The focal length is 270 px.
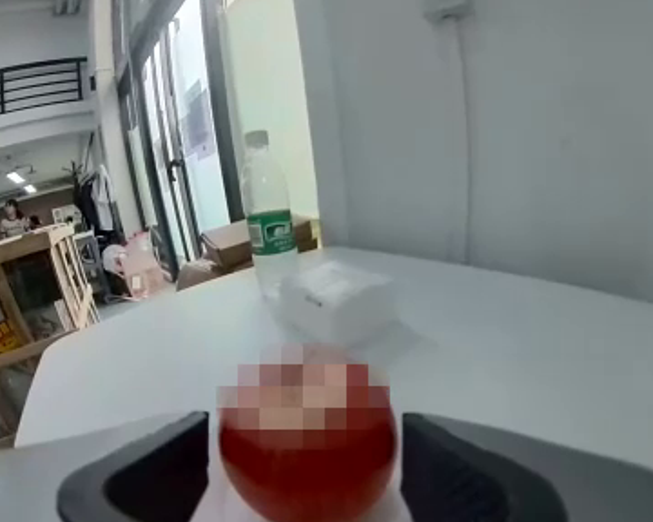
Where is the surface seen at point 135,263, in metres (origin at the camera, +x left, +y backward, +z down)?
(1.969, -2.437, 0.011)

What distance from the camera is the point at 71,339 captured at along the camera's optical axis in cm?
29.9

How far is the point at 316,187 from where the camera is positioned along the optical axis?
687 mm

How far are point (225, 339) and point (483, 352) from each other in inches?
10.56

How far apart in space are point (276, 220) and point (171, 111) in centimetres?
215.1

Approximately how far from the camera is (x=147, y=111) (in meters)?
2.214

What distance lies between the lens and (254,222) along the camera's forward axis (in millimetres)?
337

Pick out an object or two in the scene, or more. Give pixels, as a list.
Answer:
- apple [309, 468]

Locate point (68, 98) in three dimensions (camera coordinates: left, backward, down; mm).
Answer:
(3871, -2804, -2582)

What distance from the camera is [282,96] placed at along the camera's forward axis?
1128mm

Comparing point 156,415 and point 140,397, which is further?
point 140,397

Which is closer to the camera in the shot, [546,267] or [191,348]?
[191,348]

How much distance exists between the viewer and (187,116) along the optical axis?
1693 mm

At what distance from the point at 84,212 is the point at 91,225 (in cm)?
20.9

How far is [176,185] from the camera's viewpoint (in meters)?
2.014

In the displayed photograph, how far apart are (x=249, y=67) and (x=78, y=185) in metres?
3.112

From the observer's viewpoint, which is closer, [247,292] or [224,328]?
[224,328]

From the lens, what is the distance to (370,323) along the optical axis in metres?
0.272
